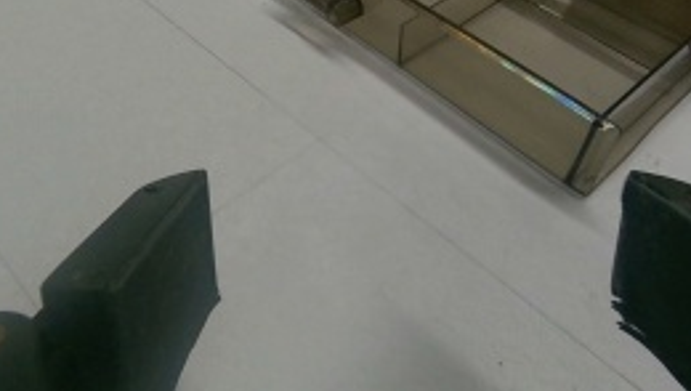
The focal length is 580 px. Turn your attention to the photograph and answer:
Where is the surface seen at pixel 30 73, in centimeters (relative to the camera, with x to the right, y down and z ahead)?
(-11.1, -4.3, 20.5)

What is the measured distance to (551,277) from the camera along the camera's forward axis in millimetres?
158

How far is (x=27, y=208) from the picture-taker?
0.171m

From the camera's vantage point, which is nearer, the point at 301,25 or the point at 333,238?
the point at 333,238

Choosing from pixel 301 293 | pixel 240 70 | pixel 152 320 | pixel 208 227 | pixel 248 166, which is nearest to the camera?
pixel 152 320

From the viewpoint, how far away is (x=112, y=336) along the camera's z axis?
67 mm

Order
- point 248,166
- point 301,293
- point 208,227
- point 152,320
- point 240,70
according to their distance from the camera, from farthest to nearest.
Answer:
point 240,70 → point 248,166 → point 301,293 → point 208,227 → point 152,320

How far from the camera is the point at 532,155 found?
18.0 centimetres

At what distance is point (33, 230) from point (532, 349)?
141 millimetres

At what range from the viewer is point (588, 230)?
16.7 cm

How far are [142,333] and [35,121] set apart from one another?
148mm

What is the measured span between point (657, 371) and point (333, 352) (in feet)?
0.267

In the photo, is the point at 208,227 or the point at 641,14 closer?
the point at 208,227

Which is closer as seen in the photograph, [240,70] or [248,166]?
[248,166]

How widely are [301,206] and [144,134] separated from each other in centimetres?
5.9

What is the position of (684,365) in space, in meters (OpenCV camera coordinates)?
(0.049, 0.025, 0.083)

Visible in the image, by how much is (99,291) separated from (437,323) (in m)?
0.102

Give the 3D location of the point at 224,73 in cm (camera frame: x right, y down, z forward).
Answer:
(-4.3, -4.4, 20.5)

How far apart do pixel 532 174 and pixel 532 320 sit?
4.9 cm

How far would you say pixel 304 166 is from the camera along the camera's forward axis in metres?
0.181

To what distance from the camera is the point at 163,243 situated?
0.078 meters

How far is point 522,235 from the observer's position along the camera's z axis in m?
0.166

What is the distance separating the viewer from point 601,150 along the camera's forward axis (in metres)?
0.160
